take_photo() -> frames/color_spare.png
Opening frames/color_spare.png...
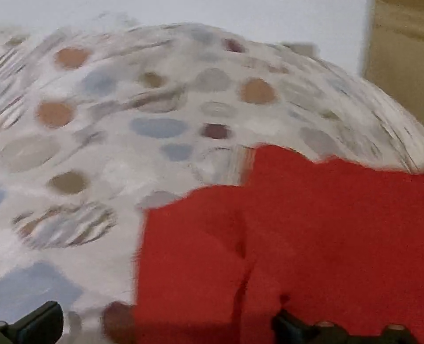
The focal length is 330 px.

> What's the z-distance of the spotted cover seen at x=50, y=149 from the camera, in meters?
0.334 m
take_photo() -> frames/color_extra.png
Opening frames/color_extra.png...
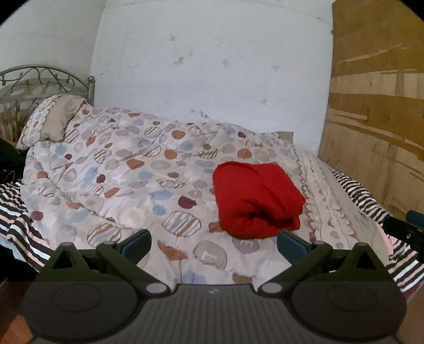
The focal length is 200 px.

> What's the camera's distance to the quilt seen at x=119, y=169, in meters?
0.588 m
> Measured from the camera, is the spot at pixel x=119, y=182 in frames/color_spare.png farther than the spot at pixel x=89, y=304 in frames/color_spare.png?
yes
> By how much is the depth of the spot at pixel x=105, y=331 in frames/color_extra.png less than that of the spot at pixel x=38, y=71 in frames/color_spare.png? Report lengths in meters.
0.409 m
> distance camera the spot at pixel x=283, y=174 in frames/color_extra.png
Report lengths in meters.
0.510 m
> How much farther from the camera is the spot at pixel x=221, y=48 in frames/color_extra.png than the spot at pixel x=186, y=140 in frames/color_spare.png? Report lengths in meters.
1.022 m
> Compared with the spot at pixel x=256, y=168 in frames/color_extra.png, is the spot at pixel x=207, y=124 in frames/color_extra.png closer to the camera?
no
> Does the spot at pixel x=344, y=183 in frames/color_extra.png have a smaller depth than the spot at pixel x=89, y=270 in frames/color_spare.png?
no
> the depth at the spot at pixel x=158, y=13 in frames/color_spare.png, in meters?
1.265 m
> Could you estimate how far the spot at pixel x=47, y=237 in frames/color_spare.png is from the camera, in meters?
0.221 m
